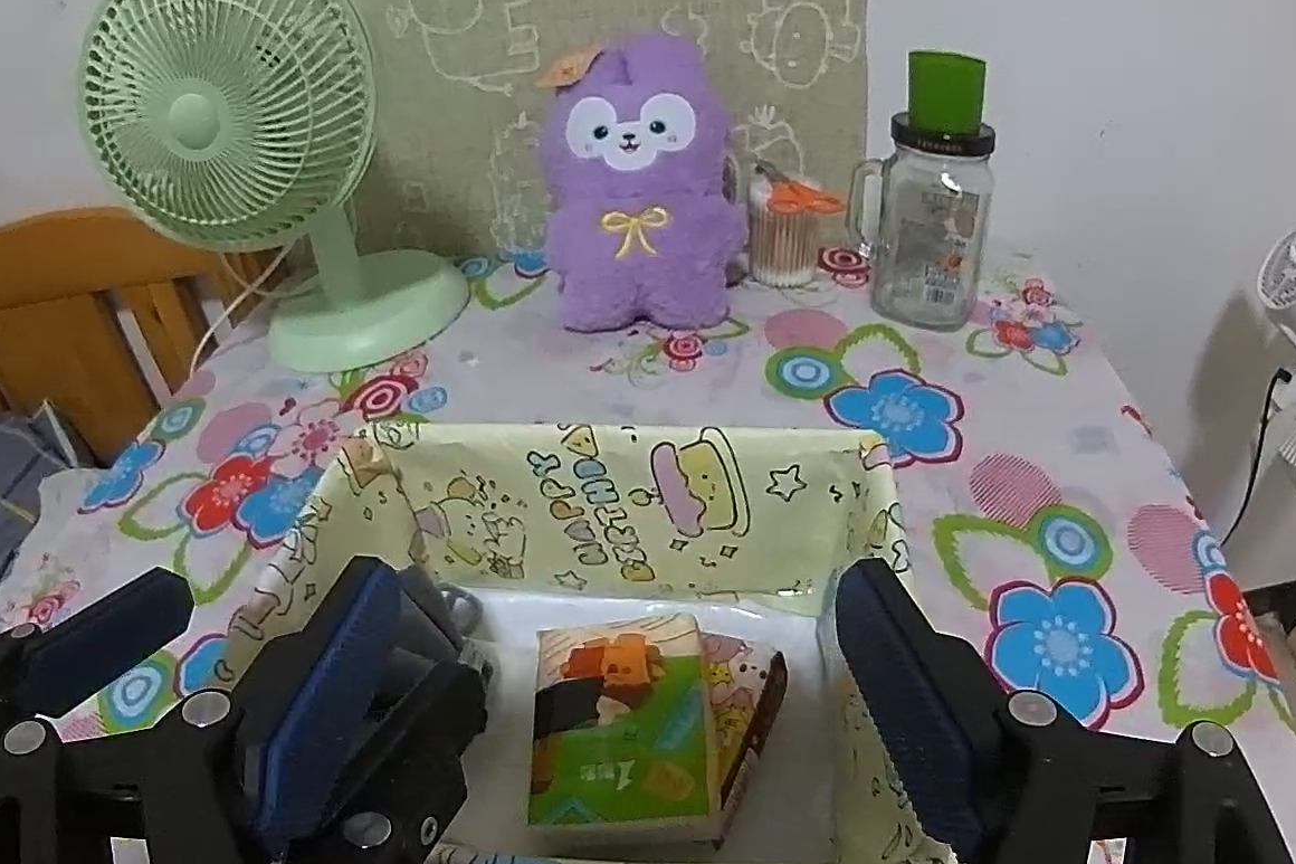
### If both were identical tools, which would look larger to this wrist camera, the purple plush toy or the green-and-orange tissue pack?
the green-and-orange tissue pack

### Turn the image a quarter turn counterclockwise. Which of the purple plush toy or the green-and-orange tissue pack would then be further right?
the green-and-orange tissue pack

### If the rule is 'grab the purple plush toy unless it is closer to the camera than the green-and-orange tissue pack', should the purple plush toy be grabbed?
yes

